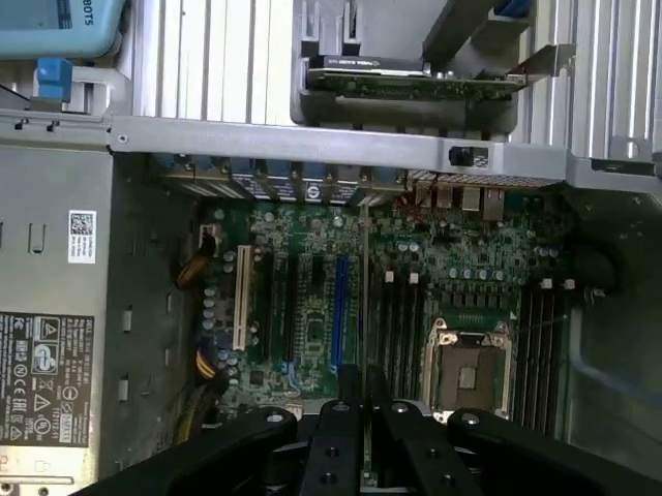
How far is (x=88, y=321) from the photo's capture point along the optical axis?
7.72 inches

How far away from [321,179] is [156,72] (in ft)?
0.729

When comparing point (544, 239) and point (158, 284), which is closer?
point (158, 284)

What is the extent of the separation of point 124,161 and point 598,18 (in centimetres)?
43.7

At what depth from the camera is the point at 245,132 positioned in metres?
0.193

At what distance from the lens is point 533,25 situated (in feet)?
1.239

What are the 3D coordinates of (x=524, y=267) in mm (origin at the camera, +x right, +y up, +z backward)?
(172, -13, -357)

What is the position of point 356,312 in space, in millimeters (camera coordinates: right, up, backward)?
(22, -51, -349)

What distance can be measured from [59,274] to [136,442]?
0.382 ft

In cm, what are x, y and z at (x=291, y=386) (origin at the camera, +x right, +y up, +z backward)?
(-3.4, -11.5, -34.9)

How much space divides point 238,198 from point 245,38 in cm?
14.7

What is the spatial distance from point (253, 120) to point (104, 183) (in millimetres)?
190

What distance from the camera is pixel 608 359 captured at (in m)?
0.315

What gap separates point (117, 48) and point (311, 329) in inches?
11.45

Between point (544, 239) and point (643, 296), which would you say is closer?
point (643, 296)

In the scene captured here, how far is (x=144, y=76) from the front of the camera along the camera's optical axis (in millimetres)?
355

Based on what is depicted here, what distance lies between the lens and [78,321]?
195 mm

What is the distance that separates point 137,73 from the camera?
13.95 inches

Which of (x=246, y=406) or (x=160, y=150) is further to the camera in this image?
(x=246, y=406)

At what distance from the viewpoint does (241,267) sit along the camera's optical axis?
331 mm

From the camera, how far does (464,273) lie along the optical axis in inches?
13.64

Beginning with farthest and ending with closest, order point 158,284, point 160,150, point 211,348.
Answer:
point 211,348, point 158,284, point 160,150

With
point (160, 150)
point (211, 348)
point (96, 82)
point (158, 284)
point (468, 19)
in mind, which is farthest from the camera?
point (211, 348)
